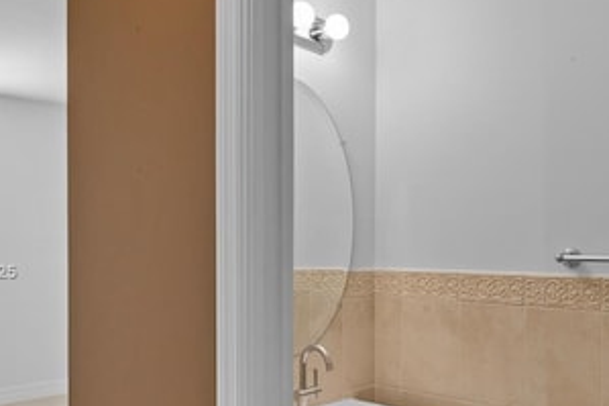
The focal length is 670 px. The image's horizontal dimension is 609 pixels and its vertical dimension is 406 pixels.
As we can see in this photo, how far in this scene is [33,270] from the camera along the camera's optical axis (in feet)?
21.1

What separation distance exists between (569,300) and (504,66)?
0.82 m

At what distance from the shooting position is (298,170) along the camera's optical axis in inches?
94.7

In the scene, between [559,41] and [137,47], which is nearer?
[137,47]

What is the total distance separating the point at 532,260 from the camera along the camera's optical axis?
2069 millimetres

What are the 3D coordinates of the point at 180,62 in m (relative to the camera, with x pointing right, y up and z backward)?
(-0.23, 0.27, -1.38)

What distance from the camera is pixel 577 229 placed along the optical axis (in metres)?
1.96

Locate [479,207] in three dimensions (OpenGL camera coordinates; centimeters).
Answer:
(61, -1, -226)

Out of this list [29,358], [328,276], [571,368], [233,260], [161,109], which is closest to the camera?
[233,260]

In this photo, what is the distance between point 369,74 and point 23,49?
306 centimetres

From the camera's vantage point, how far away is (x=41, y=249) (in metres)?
6.48

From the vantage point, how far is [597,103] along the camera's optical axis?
1.95 m

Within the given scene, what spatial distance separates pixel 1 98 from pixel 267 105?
5.65 meters

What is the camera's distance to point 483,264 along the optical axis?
7.29 ft

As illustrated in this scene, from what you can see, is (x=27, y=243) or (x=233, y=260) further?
(x=27, y=243)

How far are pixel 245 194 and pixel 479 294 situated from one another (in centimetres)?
129

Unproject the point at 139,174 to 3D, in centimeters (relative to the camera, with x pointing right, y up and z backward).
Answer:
(-33, 5, -147)

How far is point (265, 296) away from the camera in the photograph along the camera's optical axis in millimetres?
1191

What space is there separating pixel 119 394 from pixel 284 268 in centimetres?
55

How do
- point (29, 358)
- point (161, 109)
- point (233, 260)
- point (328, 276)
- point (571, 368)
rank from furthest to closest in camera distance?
point (29, 358), point (328, 276), point (571, 368), point (161, 109), point (233, 260)

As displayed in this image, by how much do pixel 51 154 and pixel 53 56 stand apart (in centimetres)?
173

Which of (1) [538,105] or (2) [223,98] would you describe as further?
(1) [538,105]

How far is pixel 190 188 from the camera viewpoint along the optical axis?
1.33 metres
